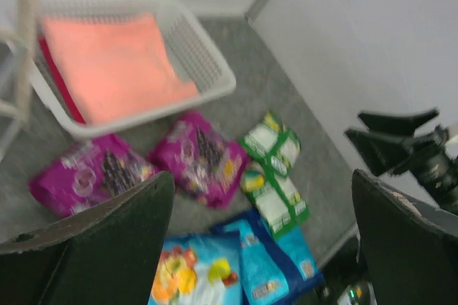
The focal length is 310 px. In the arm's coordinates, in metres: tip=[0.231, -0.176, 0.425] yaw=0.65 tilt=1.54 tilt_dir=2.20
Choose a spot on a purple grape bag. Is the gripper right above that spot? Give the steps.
Purple grape bag: at (204, 159)
Spot straight below the gripper: (109, 301)
Error right in the picture: about 0.088 m
Error up in the picture: about 0.232 m
Picture right, in the arm's axes = (cos(yaw), sin(yaw)) = (cos(0.65), sin(0.65)) = (0.796, 0.605)
Picture up, in the arm's axes = (-sin(yaw), cos(yaw)) = (-0.605, 0.796)
Move = error right * picture right + error up * picture up = 0.088 * (0.796, 0.605) + 0.232 * (-0.605, 0.796) = (-0.070, 0.238) m
New position = tip + move = (0.231, -0.176) + (-0.070, 0.238) = (0.161, 0.062) m
Length of the move = sqrt((-0.070)^2 + 0.238^2) = 0.248 m
Lined up (within 0.02 m)? 0.248 >= 0.02, so no
